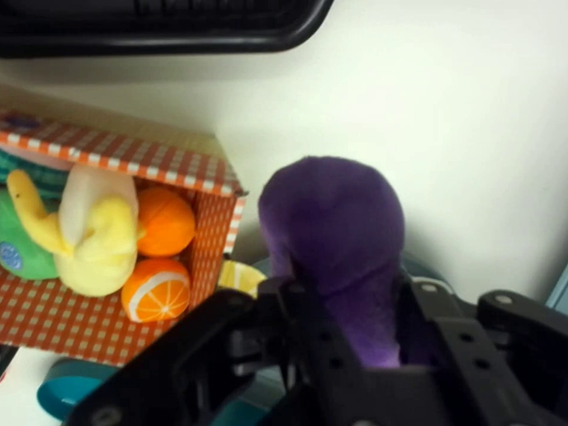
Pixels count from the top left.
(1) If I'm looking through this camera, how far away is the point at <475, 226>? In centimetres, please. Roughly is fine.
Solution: 39 centimetres
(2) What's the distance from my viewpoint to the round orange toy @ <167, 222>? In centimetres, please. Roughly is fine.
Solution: 32 centimetres
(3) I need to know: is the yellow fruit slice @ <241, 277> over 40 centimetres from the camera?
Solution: No
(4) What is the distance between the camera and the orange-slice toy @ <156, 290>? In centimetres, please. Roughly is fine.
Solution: 32 centimetres
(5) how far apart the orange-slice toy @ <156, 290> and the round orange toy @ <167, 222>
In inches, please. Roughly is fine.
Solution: 2 inches
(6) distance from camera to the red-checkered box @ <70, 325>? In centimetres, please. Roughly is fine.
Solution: 33 centimetres
